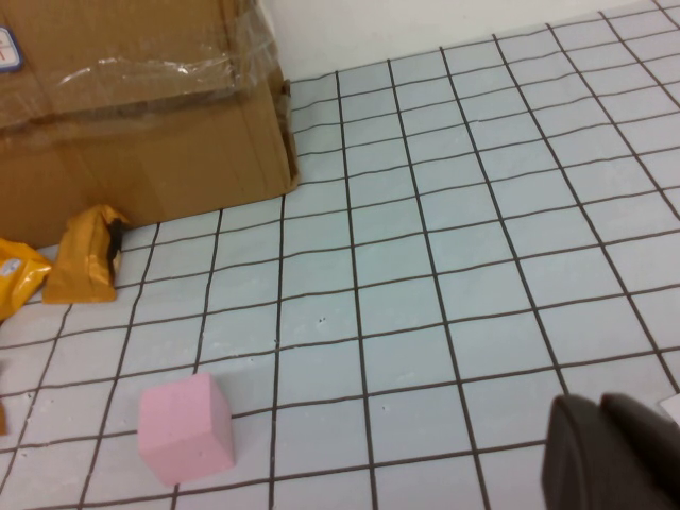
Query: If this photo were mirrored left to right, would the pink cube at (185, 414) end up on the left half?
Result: no
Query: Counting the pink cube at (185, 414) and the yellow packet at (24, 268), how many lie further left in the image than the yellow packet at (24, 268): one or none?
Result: none
